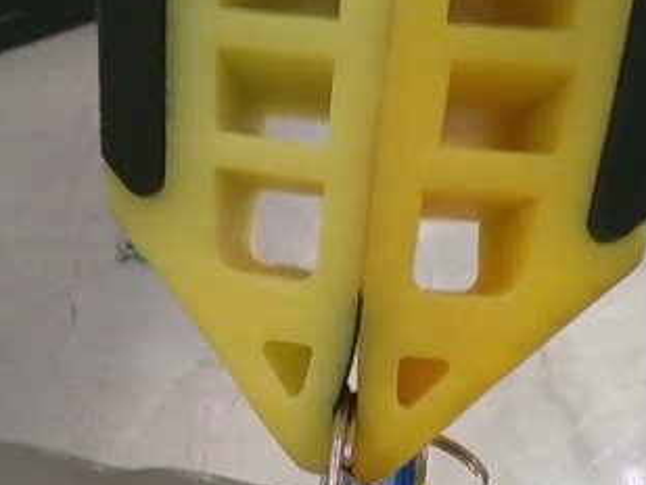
Question: What's the camera depth reading for the spot at (341,272) (cm)? Roughly is fine.
Answer: The depth is 8 centimeters.

Question: Could you estimate how far the spot at (354,220) is from the camera (cm)? Roughly is fine.
Answer: Around 8 centimeters.

Question: Give me the range from the camera to the spot at (314,379). I need it in cm. Roughly is fine.
Answer: The spot at (314,379) sits about 8 centimeters away.

Question: Looking at this photo, is the spot at (28,377) farther from the camera than the spot at (358,5)?
Answer: yes

